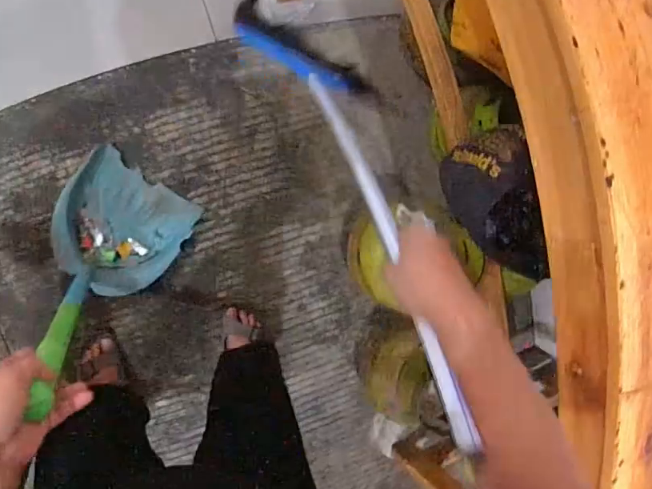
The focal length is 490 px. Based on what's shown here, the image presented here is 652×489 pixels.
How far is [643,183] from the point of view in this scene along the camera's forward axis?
1.291 ft

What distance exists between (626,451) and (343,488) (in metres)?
0.959

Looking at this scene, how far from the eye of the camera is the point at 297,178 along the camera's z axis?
115.6 cm

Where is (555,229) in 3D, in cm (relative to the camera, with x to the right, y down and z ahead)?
(24.1, -2.3, 47.8)

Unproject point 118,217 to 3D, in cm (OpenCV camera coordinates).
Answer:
(-44.8, -6.8, 100.9)

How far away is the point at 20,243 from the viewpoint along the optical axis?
0.947 metres

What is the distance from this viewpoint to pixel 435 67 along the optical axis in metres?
0.995

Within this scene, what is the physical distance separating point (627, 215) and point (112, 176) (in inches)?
38.09

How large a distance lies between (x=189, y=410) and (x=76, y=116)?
2.438ft

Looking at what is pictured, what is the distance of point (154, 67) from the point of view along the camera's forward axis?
1.026m

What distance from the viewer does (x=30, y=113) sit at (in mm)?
936

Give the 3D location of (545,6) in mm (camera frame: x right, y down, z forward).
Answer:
(204, -220, 379)

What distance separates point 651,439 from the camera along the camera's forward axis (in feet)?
1.437

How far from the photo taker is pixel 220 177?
109.3 cm

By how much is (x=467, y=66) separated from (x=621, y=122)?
0.710 metres

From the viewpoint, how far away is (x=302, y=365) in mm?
1191
